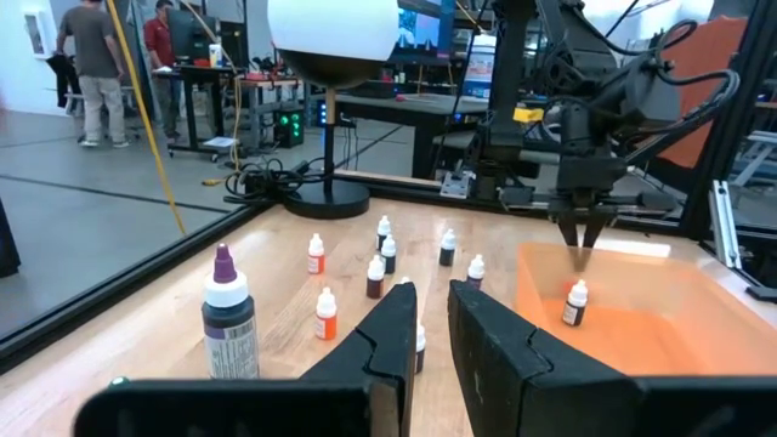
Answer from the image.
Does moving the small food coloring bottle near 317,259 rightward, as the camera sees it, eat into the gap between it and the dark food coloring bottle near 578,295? Yes.
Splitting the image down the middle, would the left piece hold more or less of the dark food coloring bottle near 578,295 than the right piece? Less.
